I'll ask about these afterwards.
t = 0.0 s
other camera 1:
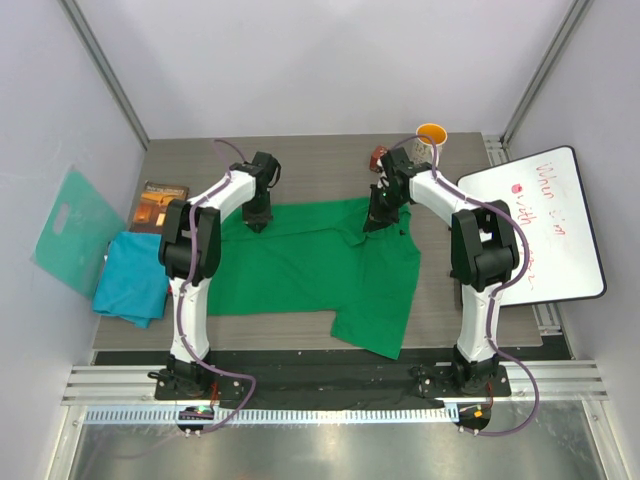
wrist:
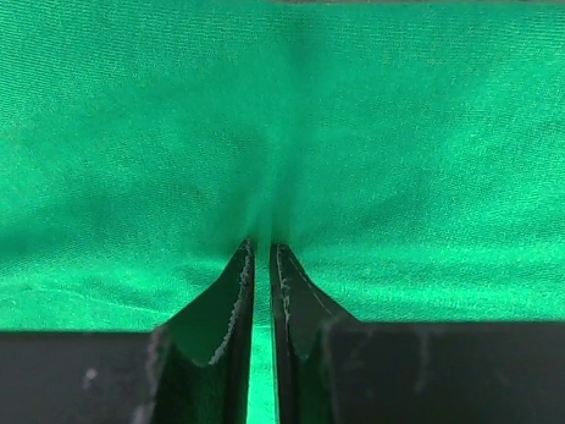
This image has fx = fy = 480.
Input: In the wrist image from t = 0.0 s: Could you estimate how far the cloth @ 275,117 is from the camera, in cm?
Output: Approx. 12.4 cm
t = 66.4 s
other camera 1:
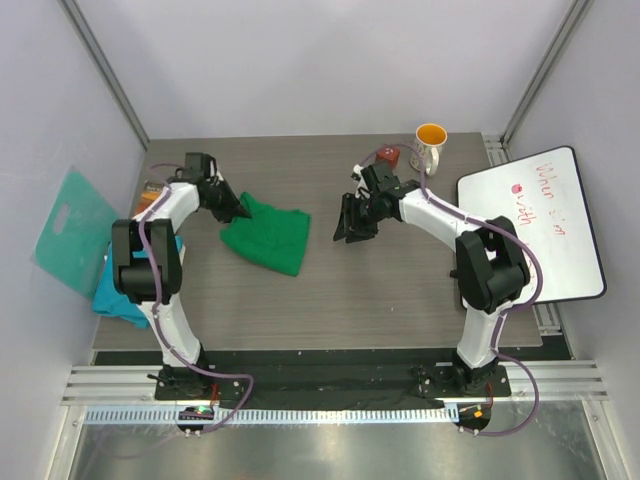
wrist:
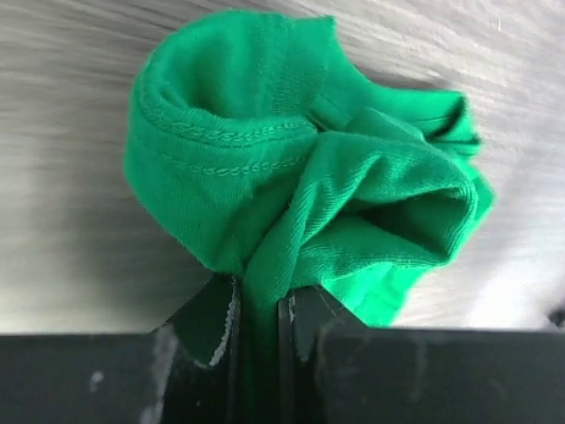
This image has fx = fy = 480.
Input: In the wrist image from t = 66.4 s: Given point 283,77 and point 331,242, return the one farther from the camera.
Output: Point 283,77
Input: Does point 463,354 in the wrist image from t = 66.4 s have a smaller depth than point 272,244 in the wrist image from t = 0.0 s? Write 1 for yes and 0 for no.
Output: 1
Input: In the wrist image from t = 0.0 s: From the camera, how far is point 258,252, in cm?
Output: Approx. 15.2 cm
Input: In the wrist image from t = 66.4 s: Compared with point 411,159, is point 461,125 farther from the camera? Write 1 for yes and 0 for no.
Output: 1
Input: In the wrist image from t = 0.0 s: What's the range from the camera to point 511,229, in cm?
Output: Approx. 13.7 cm
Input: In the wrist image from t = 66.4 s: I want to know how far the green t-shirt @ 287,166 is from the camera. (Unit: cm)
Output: Approx. 11.2 cm
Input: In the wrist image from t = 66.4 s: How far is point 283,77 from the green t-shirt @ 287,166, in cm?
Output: Approx. 3.7 cm
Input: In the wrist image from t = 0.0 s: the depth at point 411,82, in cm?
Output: Approx. 11.5 cm
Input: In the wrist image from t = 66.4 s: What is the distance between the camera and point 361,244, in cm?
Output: Approx. 11.6 cm
